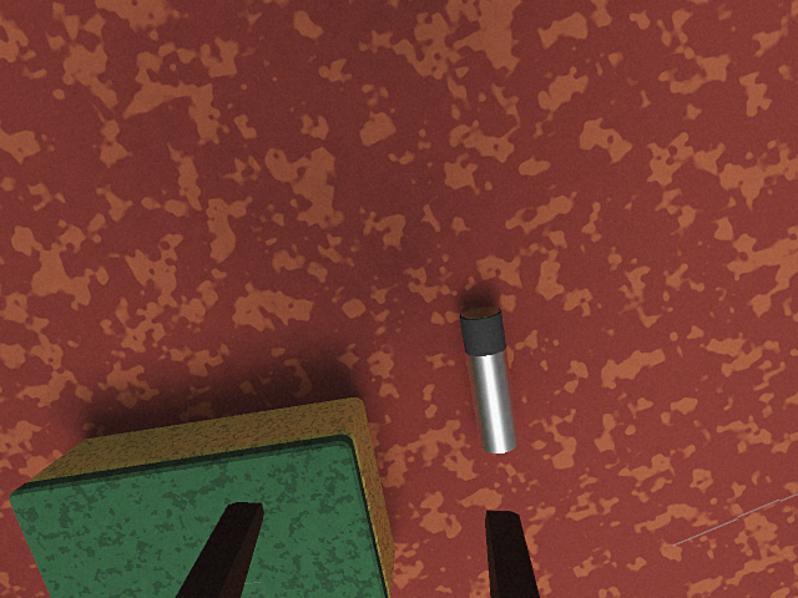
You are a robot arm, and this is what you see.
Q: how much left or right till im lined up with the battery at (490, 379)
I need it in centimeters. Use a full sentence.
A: The off-center distance of the battery at (490, 379) from the gripper centerline is 3.2 cm to the right.
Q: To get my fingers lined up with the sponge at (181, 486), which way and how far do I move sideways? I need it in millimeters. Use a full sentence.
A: The lateral shift required before the jaws line up with the sponge at (181, 486) is 64 mm to the left.
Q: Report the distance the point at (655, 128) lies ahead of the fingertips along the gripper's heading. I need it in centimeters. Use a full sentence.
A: Along the tool axis, the point at (655, 128) sits beyond the tool tip by 9.6 cm.
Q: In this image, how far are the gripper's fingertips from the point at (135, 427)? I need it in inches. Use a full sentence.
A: From the fingertips, the distance to the point at (135, 427) comes to 4.8 in.
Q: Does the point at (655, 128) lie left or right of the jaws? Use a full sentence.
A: With respect to the fingers, the point at (655, 128) is located on the right.
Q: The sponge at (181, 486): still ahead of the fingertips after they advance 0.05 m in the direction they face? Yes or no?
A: No
